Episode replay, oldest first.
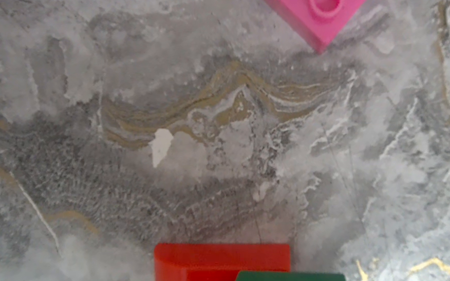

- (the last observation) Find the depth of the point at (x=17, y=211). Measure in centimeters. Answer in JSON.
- {"estimate_cm": 13.7}
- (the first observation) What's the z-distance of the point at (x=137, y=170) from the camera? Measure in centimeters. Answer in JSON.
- {"estimate_cm": 12.8}
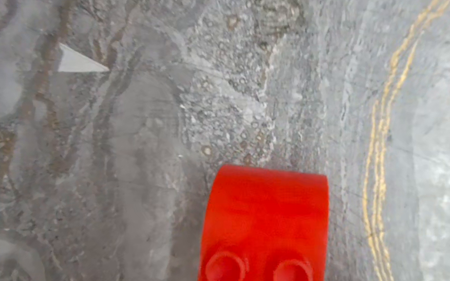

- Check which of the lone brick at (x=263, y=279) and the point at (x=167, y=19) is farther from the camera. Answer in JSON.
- {"estimate": "point at (x=167, y=19)"}
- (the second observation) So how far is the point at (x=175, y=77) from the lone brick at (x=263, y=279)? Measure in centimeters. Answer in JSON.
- {"estimate_cm": 7.6}
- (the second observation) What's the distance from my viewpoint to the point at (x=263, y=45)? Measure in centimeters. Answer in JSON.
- {"estimate_cm": 12.6}
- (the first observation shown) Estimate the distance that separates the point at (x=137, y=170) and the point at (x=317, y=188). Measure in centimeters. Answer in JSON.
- {"estimate_cm": 6.3}
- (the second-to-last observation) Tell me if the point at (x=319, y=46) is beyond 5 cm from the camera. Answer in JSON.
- {"estimate": true}
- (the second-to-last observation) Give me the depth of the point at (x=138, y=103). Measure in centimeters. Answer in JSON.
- {"estimate_cm": 12.5}
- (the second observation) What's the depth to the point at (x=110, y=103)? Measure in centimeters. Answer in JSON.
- {"estimate_cm": 13.7}
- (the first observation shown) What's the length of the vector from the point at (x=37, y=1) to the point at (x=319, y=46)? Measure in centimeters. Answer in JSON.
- {"estimate_cm": 9.4}
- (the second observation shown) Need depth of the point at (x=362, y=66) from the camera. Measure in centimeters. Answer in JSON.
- {"estimate_cm": 11.8}
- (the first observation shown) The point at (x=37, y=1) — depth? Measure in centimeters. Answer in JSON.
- {"estimate_cm": 12.7}
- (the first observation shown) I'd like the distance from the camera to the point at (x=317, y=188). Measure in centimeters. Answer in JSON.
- {"estimate_cm": 11.7}
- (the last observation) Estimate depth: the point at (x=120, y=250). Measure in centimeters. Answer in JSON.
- {"estimate_cm": 13.3}
